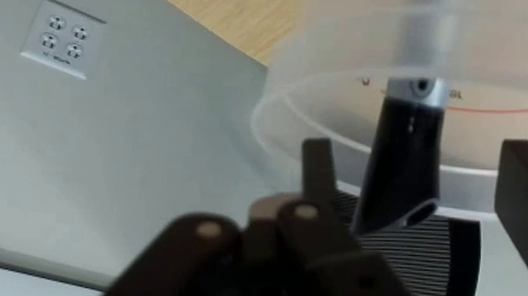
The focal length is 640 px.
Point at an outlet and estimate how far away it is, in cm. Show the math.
Position in the image: (66, 30)
Edges: (53, 67), (76, 10)
Size in the image = √((76 - 53)² + (67 - 10)²) = 61 px
Physical size ≈ 11.8 cm
Distance from the camera = focal length × physical size / size in the image = 640 × 11.8 / 61 = 123.8 cm
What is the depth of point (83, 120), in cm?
116.5
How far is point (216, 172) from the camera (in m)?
1.289
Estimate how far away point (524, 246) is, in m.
0.148
